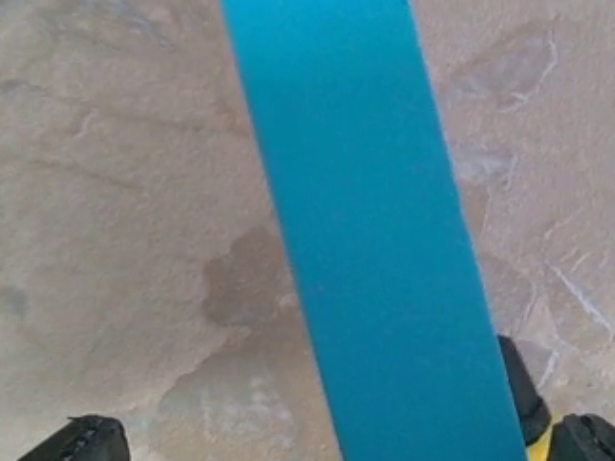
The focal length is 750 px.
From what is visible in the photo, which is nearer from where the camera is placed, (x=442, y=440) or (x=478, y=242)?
(x=442, y=440)

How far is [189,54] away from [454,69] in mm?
54

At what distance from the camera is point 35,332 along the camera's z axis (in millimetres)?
135

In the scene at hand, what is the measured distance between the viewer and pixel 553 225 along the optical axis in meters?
0.16

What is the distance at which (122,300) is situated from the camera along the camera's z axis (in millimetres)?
139

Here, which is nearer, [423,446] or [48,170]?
[423,446]

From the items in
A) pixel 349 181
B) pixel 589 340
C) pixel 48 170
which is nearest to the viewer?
pixel 349 181

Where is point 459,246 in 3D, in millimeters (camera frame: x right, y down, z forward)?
(18, 2, 87)

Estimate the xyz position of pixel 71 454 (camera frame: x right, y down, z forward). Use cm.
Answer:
(-2.5, 2.3, 8.0)

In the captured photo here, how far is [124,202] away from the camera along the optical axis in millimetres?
138

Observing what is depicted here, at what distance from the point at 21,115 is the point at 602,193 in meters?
0.12

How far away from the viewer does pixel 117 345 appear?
0.14 meters

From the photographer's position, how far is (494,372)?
3.44 inches

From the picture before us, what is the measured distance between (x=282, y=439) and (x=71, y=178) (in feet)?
0.21

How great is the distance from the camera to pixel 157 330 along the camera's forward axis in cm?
14.0

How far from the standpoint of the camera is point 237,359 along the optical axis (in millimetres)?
143

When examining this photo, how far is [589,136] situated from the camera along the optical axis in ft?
0.52

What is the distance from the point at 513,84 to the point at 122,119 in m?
0.08

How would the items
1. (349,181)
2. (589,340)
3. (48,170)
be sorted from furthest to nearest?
1. (589,340)
2. (48,170)
3. (349,181)

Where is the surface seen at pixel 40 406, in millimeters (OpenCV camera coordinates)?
(-47, 31, 135)

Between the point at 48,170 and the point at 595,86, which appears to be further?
the point at 595,86

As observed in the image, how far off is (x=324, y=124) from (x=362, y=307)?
0.071 feet

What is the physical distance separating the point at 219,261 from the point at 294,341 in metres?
0.02
